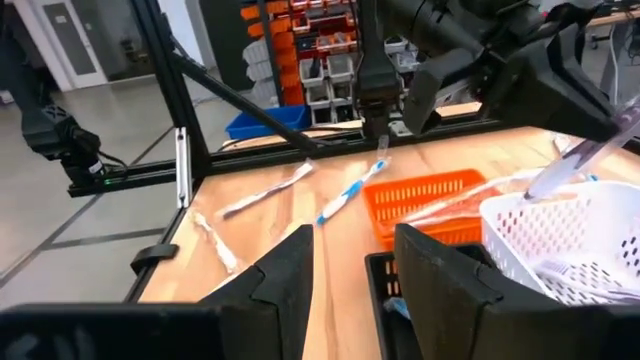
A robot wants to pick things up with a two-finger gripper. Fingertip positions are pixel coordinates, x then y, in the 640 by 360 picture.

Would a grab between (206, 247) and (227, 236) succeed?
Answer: Yes

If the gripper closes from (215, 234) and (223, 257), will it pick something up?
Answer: No

